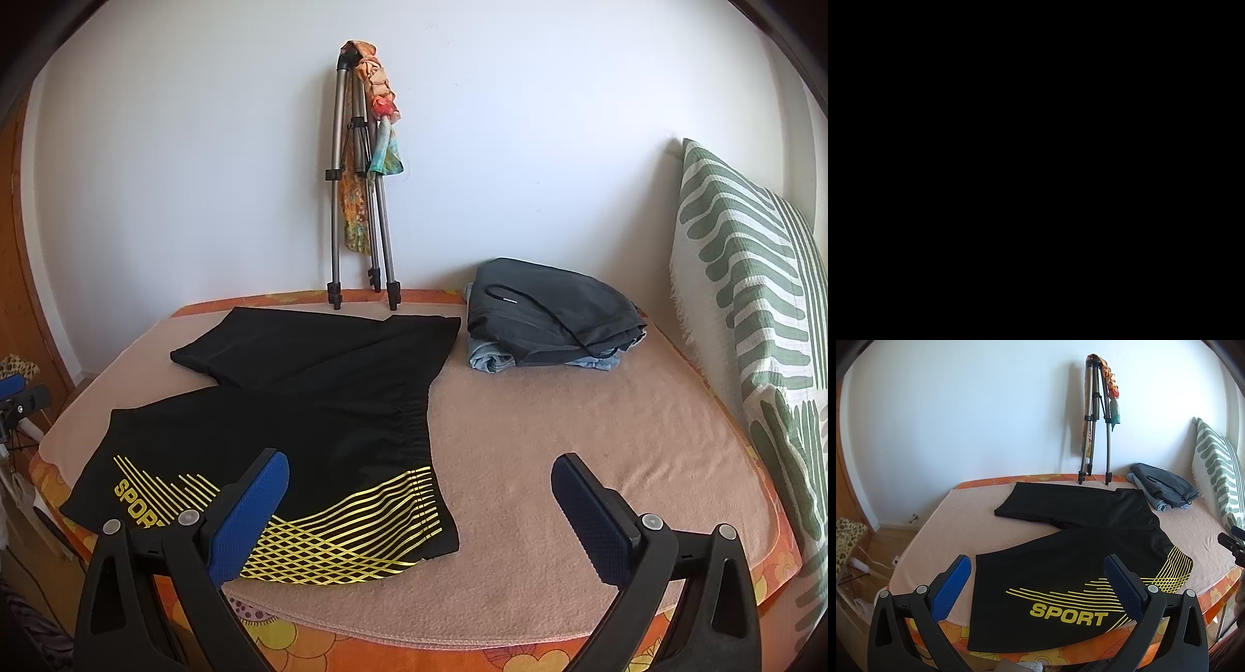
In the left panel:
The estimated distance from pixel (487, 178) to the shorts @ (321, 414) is 48.7 cm.
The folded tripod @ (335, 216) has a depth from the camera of 48.8 cm.
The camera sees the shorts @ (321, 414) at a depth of 31.8 cm.
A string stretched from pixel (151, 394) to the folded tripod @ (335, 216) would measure 42.4 cm.
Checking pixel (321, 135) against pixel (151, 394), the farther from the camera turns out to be pixel (321, 135).
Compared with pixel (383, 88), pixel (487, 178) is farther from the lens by 15.8 cm.
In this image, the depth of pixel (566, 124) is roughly 42.5 cm.
